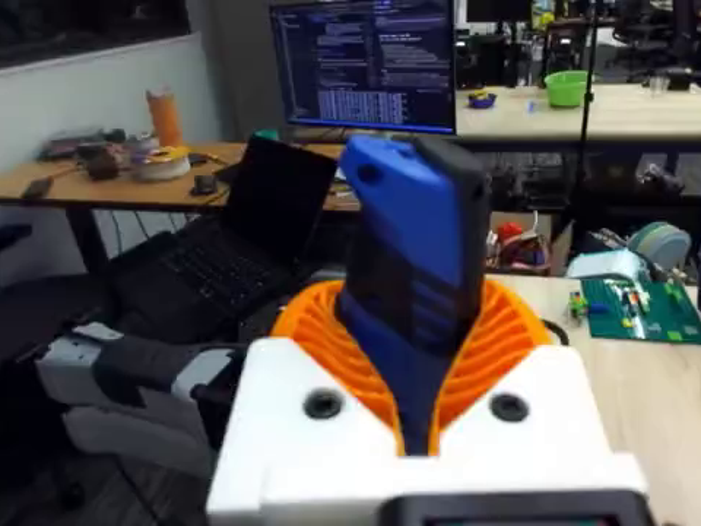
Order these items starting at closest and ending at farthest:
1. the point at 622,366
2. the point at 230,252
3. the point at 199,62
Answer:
the point at 622,366, the point at 230,252, the point at 199,62

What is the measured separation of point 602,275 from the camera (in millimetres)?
863

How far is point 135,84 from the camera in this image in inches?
102.51

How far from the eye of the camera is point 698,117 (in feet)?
6.24

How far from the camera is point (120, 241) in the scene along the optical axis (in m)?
2.55

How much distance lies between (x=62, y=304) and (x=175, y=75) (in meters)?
1.60

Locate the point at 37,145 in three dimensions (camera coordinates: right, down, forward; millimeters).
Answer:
(-1191, -452, 2154)

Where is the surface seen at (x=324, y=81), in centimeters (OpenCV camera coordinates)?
(-7.1, -52.2, 153.7)

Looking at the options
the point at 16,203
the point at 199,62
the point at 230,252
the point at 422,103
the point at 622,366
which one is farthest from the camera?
the point at 199,62

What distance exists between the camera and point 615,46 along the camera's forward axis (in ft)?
17.30

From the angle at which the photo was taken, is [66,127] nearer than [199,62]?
Yes

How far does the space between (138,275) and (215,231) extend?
0.16 m

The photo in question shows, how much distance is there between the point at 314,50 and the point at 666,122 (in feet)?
4.33

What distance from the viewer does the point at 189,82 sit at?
9.712 ft

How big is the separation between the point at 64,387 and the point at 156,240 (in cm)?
65.4

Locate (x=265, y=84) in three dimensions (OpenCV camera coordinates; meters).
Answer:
(-0.428, -0.909, 2.748)

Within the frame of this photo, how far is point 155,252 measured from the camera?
1.08m

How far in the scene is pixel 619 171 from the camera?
2.19 meters

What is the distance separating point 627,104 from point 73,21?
2347 mm

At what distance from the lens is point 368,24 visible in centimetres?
138.7

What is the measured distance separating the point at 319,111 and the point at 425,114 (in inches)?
14.05

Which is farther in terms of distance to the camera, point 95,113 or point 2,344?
point 95,113
